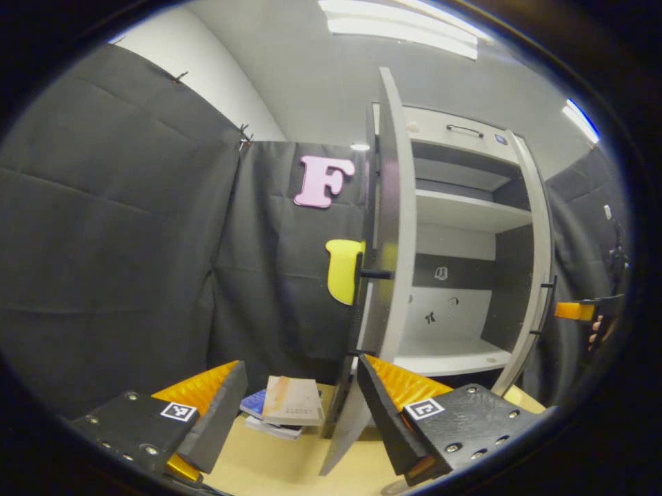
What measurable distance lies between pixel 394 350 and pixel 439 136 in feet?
1.923

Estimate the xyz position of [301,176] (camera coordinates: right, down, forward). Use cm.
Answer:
(-15.1, -44.1, 112.0)

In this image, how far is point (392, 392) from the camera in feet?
0.304

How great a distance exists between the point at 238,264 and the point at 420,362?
34.11 inches

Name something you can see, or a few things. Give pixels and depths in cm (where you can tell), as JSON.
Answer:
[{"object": "light wooden table", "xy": [267, 461]}, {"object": "dark handle", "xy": [376, 274], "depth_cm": 23.4}, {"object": "white cabinet", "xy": [460, 213], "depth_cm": 55.2}]

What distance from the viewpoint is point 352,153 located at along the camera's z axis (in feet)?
3.884

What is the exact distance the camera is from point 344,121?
7.338 feet

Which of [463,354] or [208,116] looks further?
[208,116]

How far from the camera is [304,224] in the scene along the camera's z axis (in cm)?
105.2

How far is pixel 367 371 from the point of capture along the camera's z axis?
128 millimetres

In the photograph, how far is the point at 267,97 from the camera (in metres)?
1.821

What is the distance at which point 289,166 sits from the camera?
1.134 m

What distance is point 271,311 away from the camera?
0.921 meters

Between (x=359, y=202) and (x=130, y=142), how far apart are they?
3.501 feet

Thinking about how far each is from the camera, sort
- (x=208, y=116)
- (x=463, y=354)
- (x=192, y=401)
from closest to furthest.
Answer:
(x=192, y=401)
(x=463, y=354)
(x=208, y=116)

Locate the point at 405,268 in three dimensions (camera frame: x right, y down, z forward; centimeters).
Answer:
(6.8, 2.0, 19.1)

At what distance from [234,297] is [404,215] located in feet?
3.027

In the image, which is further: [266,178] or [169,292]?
[266,178]
